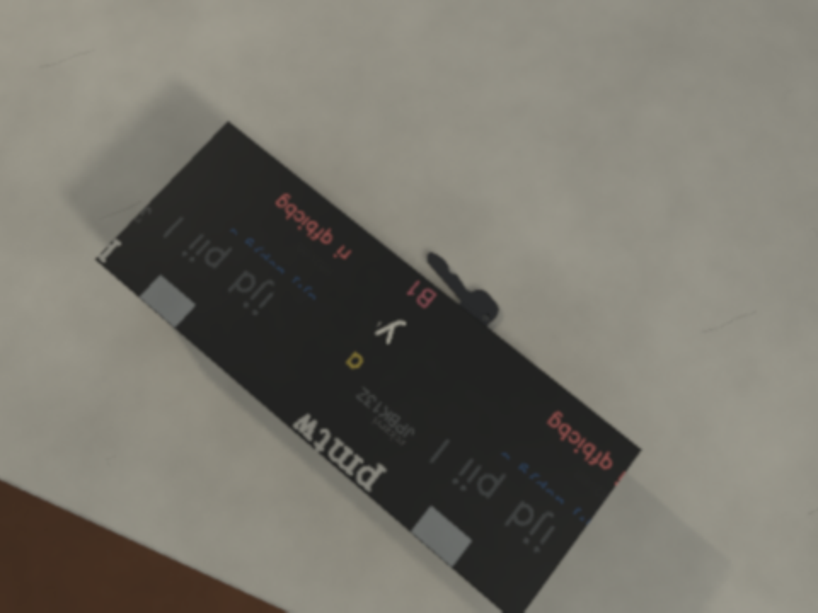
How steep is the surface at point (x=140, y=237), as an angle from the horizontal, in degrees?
About 0°.

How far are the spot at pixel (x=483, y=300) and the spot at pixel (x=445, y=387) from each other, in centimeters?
About 7.7 cm.

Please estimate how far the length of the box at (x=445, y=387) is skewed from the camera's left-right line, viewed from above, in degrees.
About 39°.

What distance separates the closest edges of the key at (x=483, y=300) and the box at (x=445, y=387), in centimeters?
About 0.7 cm.

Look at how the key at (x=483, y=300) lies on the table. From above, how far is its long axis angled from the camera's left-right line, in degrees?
About 50°.

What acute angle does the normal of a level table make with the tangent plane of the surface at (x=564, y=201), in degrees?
About 90°.

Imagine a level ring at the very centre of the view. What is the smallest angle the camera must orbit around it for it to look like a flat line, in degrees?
About 78°.

